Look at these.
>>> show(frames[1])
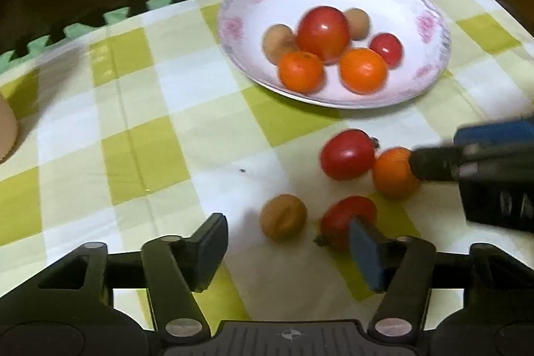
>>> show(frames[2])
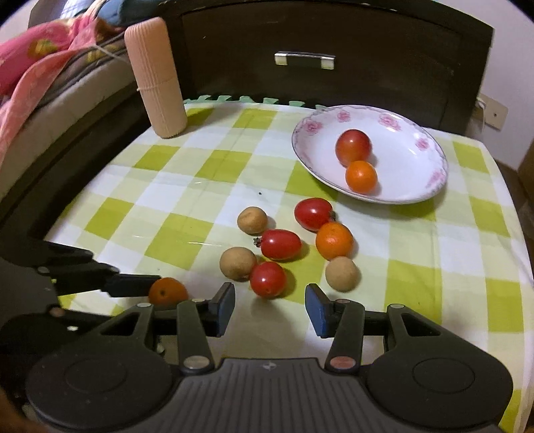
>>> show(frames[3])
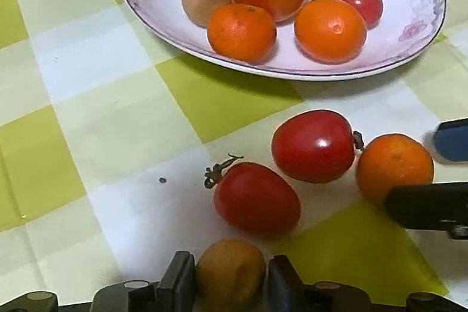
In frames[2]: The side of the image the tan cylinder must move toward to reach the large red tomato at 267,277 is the right.
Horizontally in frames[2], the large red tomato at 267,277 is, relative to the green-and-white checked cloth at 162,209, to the right.
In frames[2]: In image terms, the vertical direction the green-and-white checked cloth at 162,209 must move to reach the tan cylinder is up.
